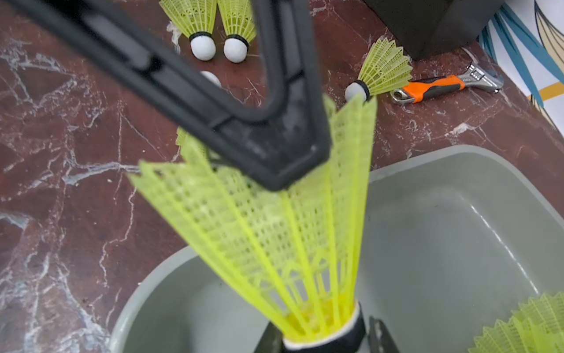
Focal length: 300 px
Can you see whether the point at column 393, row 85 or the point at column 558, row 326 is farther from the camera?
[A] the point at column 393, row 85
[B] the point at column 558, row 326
[A] the point at column 393, row 85

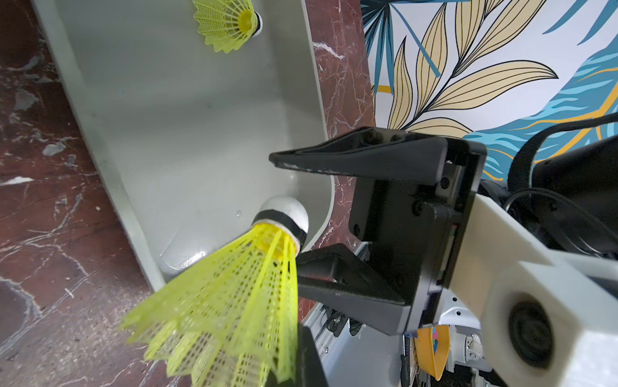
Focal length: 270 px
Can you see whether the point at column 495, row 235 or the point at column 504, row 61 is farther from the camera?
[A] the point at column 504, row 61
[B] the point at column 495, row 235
[A] the point at column 504, row 61

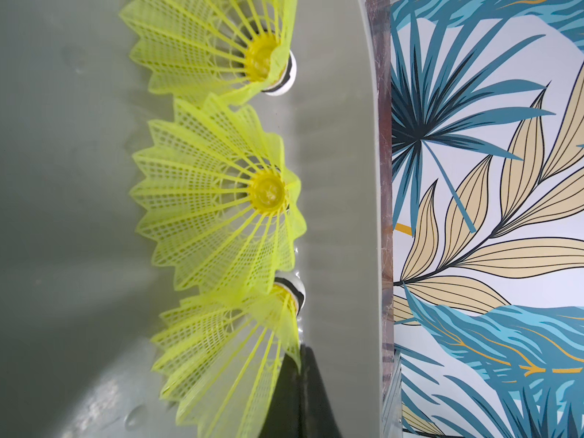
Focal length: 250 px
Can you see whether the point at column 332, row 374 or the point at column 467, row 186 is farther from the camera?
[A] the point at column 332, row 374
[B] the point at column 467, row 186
[B] the point at column 467, row 186

